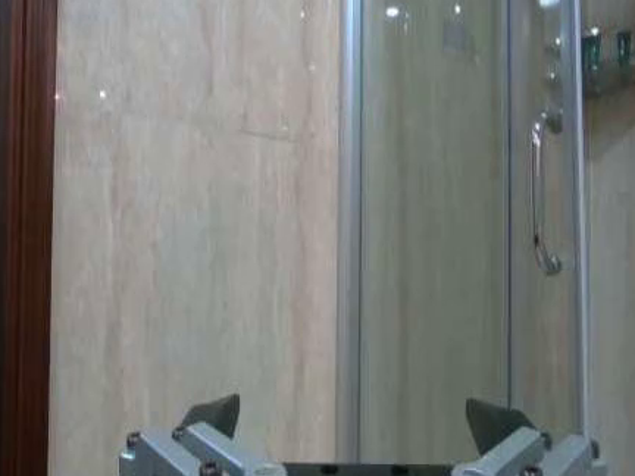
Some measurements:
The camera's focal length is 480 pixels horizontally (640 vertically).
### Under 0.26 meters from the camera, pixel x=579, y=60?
No.

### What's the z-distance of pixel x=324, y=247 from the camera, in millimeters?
960 millimeters.

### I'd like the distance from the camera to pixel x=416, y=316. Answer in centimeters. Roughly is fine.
81 centimeters.

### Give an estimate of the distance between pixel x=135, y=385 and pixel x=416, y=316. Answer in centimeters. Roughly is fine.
47 centimeters.

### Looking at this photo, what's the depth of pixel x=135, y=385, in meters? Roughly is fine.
0.79 meters.

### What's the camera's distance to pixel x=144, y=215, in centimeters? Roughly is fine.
80 centimeters.

